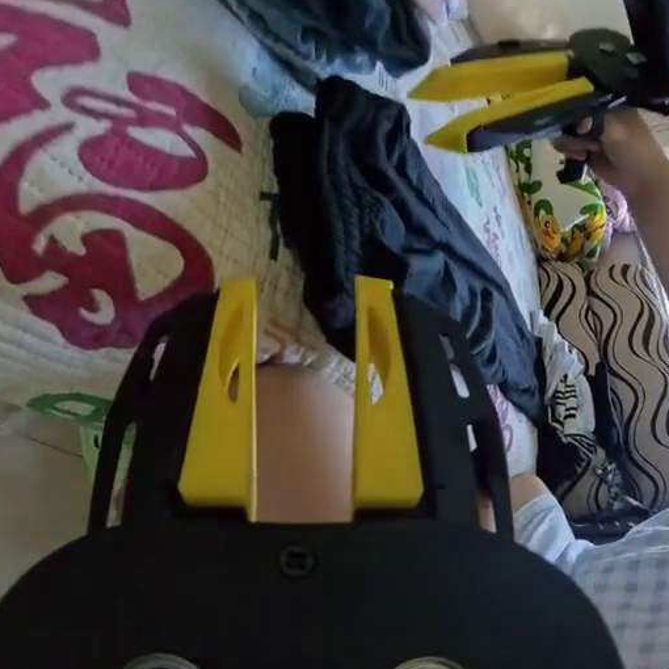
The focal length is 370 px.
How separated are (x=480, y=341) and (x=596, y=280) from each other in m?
1.52

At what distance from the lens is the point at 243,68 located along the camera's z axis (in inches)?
9.74

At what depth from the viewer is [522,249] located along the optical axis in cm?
128.2

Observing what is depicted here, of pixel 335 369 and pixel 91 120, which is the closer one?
pixel 91 120

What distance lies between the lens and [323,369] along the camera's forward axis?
28.8 cm

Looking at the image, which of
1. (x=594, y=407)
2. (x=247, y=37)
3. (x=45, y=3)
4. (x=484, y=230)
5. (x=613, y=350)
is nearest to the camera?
(x=45, y=3)

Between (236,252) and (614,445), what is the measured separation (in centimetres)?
129.4

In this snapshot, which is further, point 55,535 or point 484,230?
point 484,230

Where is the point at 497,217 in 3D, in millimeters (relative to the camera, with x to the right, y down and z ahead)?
(455, -308, 927)

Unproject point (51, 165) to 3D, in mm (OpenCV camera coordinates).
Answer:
(-127, -71, 122)

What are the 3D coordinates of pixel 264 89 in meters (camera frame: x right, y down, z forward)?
(-0.059, -0.210, 0.268)

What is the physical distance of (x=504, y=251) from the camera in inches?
35.69

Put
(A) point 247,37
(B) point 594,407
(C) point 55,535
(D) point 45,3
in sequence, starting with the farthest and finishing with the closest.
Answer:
(B) point 594,407 → (C) point 55,535 → (A) point 247,37 → (D) point 45,3

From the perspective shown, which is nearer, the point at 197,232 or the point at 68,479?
the point at 197,232

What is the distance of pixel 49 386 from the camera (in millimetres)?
196

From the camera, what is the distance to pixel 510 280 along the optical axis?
0.93m

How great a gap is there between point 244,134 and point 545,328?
1167 millimetres

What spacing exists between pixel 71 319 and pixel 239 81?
22.0 cm

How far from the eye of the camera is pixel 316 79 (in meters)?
0.31

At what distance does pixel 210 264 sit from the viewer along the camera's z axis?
0.20 meters

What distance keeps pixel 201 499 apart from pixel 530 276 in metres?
1.57

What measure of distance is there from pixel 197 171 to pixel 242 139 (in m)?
0.07

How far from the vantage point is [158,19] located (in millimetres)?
169
